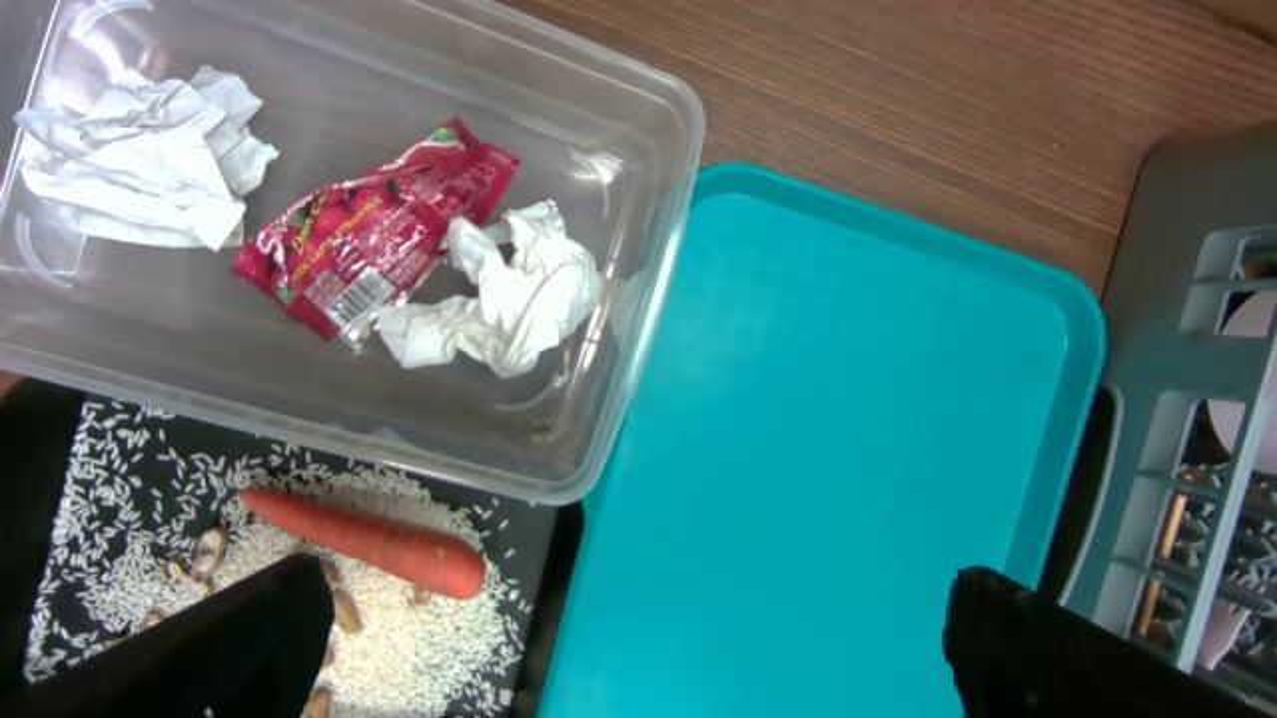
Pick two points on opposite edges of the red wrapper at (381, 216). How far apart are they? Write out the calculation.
Real span ≈ 12.2 cm
Endpoints: (287, 306), (469, 133)
Span in the image = √((469 − 287)² + (306 − 133)²) = 251 px
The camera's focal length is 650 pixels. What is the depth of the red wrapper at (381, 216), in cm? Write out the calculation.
Distance = focal length × real span ÷ span in the image = 650 × 12.2 ÷ 251 = 31.6 cm
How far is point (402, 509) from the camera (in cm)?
35.3
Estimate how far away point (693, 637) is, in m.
0.391
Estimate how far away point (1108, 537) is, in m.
0.384
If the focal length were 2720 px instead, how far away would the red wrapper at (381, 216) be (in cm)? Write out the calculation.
Distance = focal length × real span ÷ span in the image = 2720 × 12.2 ÷ 251 = 132.2 cm
